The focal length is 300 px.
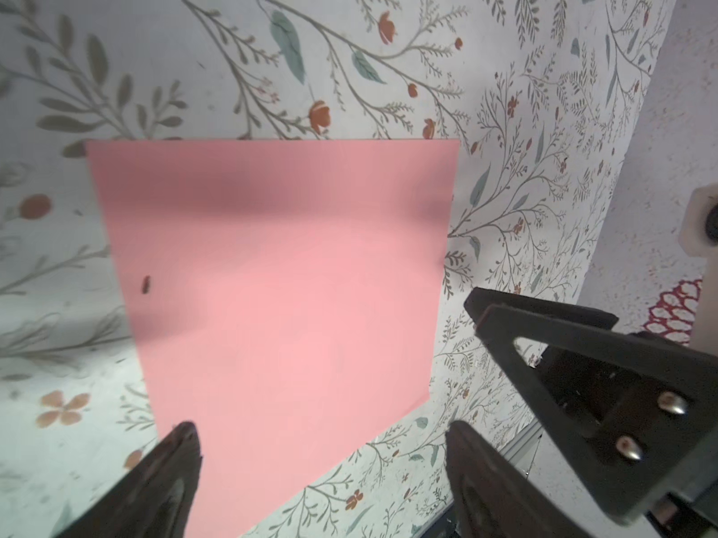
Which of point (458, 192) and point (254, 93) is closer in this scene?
point (254, 93)

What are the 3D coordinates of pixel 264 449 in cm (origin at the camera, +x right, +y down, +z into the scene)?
(-5.2, 9.3, 16.2)

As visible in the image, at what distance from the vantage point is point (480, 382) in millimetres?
351

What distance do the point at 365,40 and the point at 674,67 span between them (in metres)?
0.59

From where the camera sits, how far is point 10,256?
0.08 meters

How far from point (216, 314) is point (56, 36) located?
0.311ft

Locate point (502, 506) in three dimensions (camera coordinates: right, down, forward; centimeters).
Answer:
(3.1, 4.9, 7.1)

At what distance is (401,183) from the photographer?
0.18m

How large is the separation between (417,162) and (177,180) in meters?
0.13

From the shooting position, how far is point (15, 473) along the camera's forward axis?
8.9cm

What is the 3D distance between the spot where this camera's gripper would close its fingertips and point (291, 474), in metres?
0.12

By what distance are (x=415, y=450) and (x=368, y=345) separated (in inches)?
5.94

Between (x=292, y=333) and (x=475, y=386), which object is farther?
(x=475, y=386)

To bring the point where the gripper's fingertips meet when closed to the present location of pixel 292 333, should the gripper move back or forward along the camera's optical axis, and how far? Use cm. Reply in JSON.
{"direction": "forward", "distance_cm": 6.0}

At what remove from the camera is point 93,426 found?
0.10 metres

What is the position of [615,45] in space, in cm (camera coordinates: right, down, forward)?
(26.0, -21.4, 33.9)

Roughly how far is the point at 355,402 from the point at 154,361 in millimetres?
132

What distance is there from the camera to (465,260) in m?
0.25

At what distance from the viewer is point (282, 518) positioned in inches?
7.42

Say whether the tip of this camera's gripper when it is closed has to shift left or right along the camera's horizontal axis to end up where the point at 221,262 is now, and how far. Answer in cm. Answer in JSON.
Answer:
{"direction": "left", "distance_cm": 4.5}

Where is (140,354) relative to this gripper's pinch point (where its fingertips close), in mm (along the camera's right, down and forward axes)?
(-72, -19, 13)

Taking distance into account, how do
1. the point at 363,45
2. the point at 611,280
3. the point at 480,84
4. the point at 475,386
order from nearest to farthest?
the point at 363,45 < the point at 480,84 < the point at 475,386 < the point at 611,280

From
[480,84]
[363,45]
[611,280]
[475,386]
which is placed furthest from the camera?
[611,280]

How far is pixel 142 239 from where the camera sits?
0.10m

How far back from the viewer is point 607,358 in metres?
0.13

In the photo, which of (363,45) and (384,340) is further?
(384,340)

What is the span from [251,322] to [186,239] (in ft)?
0.15
